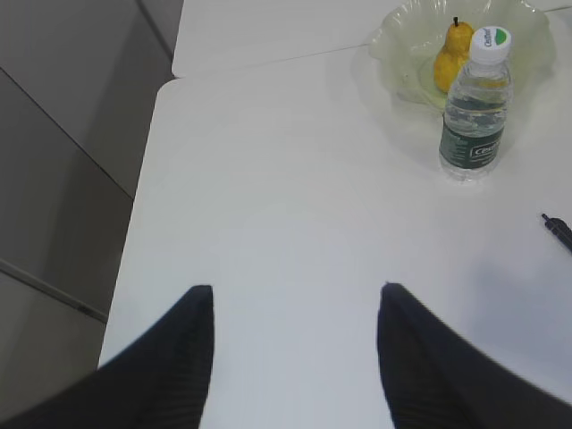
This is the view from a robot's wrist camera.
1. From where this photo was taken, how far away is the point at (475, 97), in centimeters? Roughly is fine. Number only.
41
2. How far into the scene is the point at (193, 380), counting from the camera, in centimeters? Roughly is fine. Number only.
10
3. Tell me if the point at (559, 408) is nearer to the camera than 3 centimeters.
no
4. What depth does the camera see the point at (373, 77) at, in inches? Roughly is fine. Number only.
25
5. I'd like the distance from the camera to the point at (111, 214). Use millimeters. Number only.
1265
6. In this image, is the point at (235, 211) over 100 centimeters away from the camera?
no
